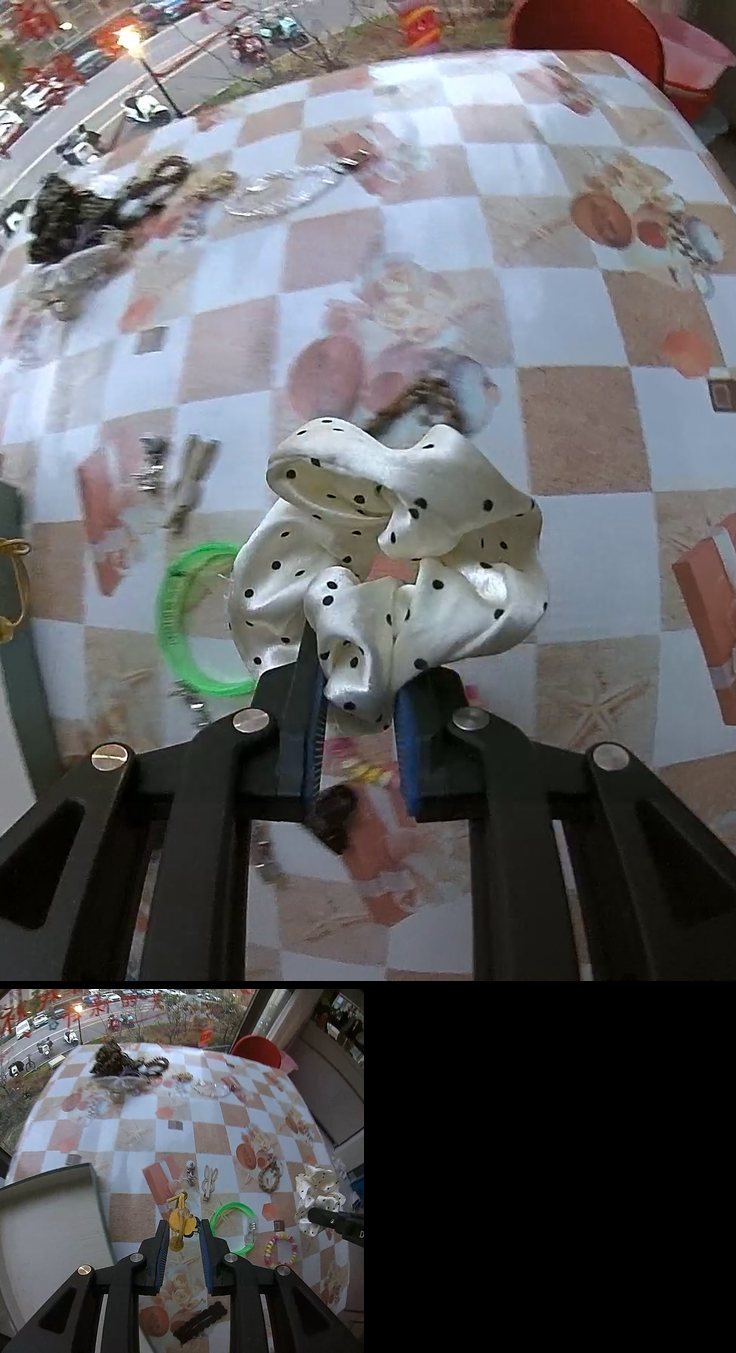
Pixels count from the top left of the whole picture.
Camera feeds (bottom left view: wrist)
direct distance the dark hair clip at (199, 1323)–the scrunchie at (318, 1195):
0.232 metres
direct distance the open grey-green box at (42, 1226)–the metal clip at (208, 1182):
0.258 metres
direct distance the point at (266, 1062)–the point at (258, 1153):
0.954 metres
